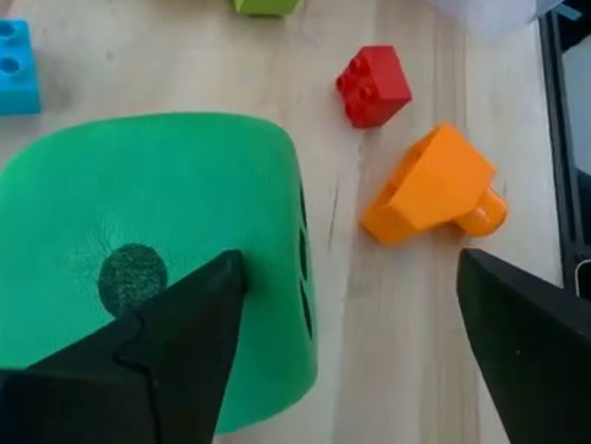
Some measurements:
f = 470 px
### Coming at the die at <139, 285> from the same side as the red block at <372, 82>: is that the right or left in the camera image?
right

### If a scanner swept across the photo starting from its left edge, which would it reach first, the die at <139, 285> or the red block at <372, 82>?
the die

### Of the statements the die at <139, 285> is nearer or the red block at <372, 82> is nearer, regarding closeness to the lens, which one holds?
the die is nearer

